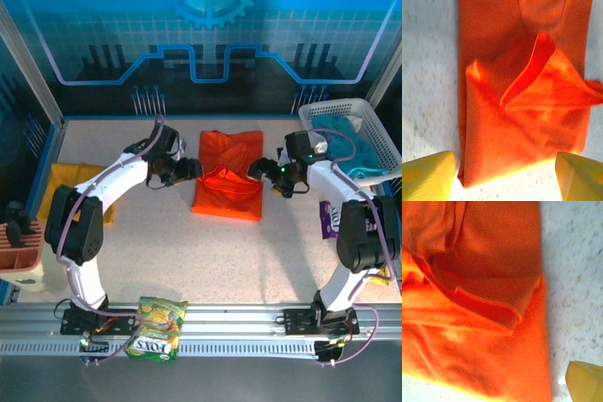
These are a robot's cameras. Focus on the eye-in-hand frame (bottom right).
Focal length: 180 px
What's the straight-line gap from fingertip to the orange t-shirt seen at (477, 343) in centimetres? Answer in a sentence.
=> That's about 9.7 cm.
